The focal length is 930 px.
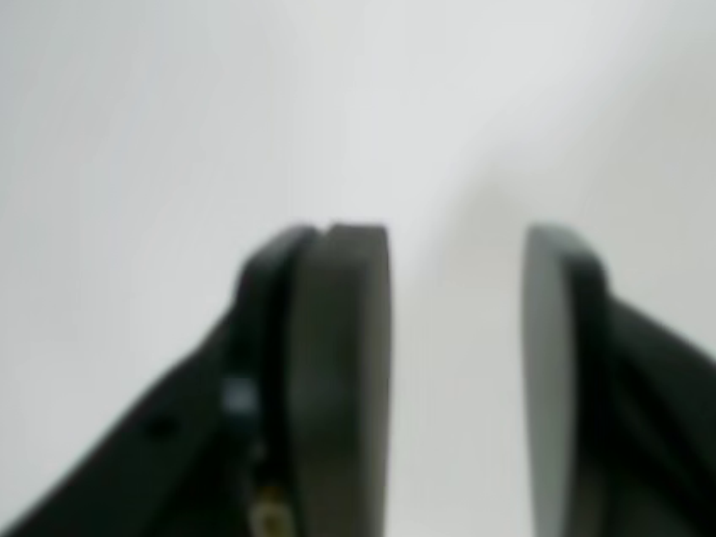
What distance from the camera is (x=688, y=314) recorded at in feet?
0.742

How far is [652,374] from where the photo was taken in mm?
86

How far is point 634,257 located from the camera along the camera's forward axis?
22.7cm

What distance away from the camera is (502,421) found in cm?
22.7

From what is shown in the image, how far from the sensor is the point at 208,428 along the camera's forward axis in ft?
0.280

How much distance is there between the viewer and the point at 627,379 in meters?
0.088

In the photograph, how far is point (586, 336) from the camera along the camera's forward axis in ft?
0.294
